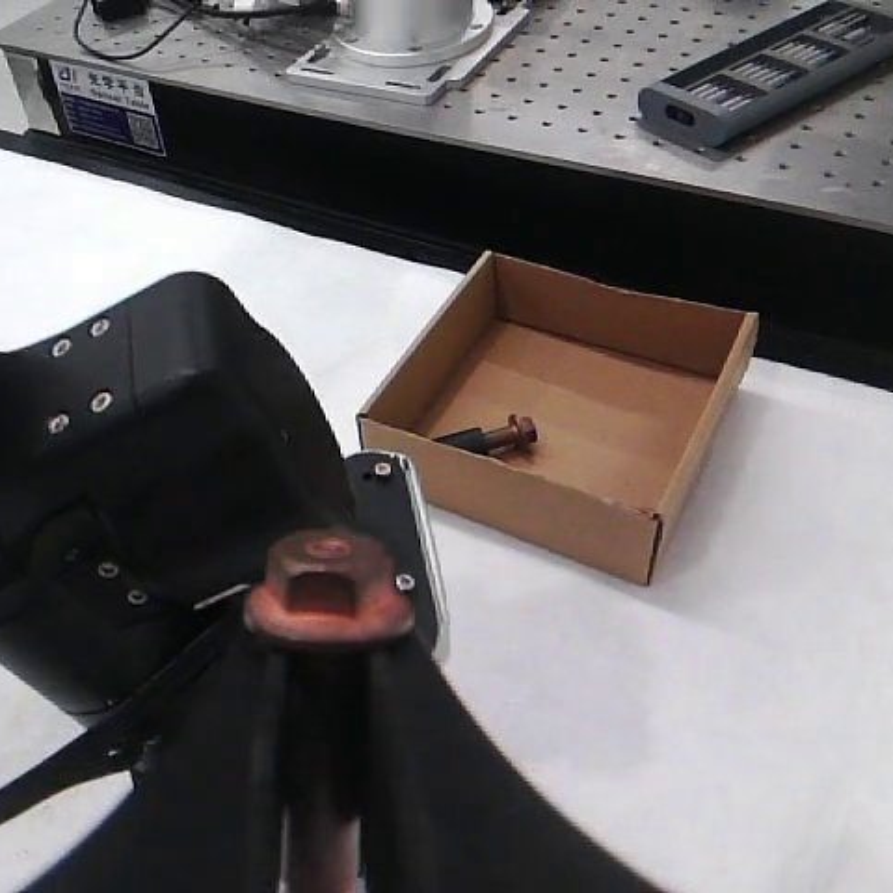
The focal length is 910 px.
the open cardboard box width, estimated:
150 mm.
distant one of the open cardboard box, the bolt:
The open cardboard box.
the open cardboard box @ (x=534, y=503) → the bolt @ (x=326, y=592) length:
337 mm.
